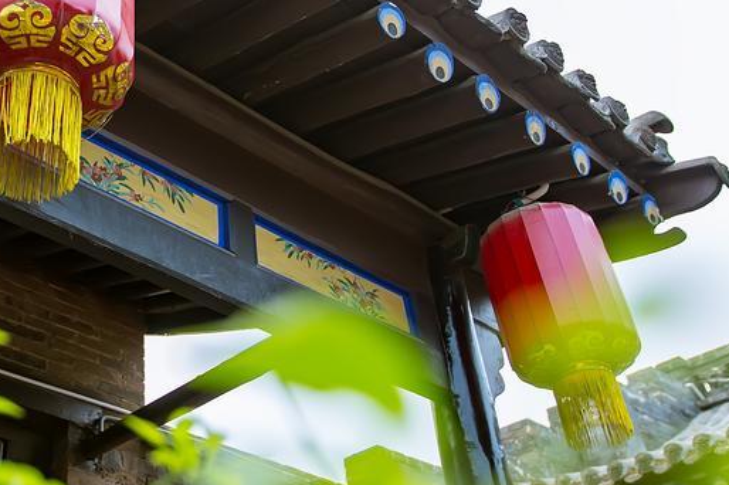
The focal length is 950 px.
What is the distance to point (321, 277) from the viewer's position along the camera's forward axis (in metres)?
3.44

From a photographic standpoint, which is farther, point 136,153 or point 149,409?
point 149,409

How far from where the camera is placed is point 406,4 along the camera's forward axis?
3.07 metres

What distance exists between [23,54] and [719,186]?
2.95 metres

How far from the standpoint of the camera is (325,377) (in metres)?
0.53

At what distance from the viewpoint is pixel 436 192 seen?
3.85 meters

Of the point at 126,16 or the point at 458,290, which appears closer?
the point at 126,16

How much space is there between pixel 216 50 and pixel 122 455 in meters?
2.12

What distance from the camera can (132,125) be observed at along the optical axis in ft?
9.47

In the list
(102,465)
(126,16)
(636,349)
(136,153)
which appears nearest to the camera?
(126,16)

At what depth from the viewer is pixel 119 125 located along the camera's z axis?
2843 mm

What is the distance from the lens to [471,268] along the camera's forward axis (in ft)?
13.2

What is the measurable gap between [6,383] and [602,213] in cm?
247

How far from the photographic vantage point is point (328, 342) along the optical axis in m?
0.52

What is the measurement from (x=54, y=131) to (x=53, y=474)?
2480 millimetres

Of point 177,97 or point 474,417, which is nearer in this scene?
point 177,97

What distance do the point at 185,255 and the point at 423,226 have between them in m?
1.36

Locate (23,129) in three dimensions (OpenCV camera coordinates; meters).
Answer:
(-0.69, -0.23, 1.83)

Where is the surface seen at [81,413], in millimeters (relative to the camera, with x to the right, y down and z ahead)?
(-1214, 743, 4002)

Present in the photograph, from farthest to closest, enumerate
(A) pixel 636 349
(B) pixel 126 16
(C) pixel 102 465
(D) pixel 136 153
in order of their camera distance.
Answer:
(C) pixel 102 465 > (A) pixel 636 349 > (D) pixel 136 153 > (B) pixel 126 16

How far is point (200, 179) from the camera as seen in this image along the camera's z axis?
3.05 metres

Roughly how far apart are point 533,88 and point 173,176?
52.4 inches

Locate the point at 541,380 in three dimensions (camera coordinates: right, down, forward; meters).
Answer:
(0.56, 0.46, 3.43)
